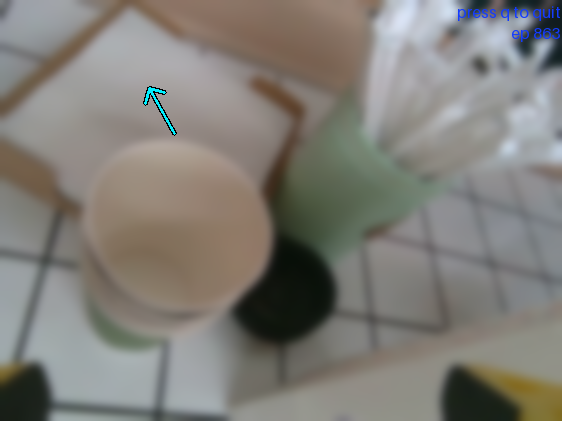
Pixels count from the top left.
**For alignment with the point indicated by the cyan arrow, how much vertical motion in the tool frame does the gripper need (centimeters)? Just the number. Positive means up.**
2.8

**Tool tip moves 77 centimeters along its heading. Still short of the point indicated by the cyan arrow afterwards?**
nope

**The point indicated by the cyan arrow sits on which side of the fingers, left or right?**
left

